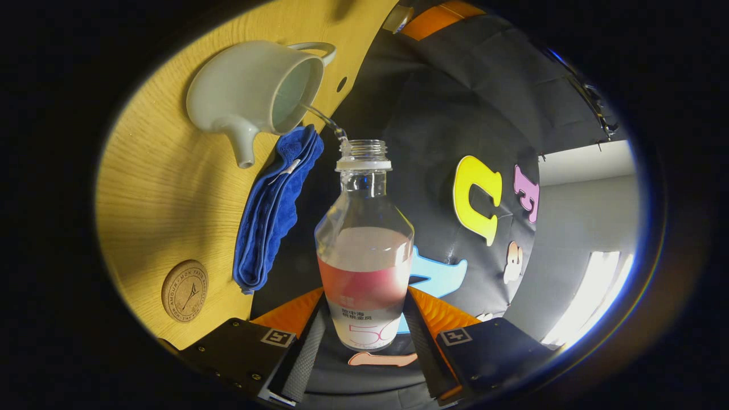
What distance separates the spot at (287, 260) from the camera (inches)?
roughly 16.8 inches

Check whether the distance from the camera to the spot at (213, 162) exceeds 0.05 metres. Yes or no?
yes

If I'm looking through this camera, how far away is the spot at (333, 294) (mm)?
roughly 99 millimetres

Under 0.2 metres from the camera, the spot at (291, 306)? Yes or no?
yes

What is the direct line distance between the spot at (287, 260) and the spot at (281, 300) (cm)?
roughly 13.5 centimetres

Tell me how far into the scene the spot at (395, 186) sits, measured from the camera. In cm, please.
roughly 53.1 centimetres

